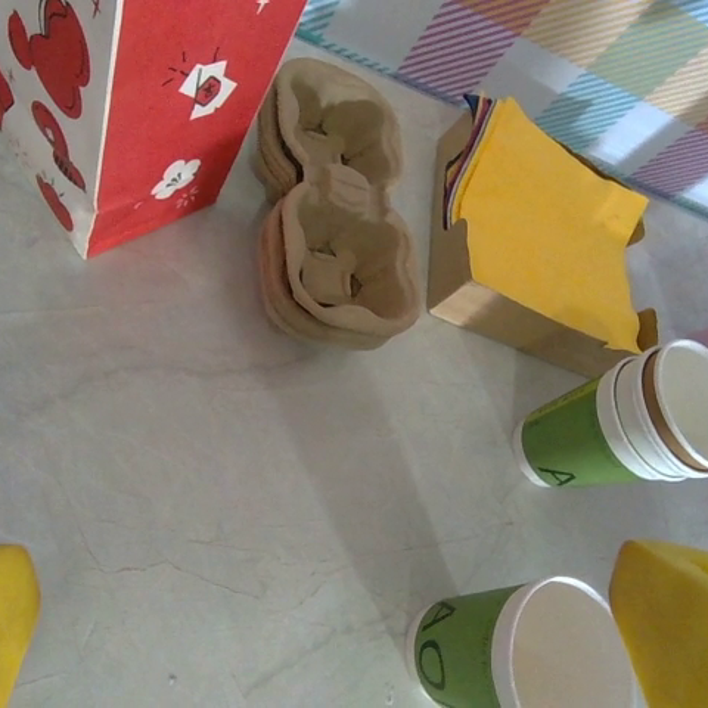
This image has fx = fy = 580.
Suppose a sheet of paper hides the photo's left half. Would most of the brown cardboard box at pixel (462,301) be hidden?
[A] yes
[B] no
[B]
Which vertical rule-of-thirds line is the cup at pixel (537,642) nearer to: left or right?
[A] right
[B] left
[A]
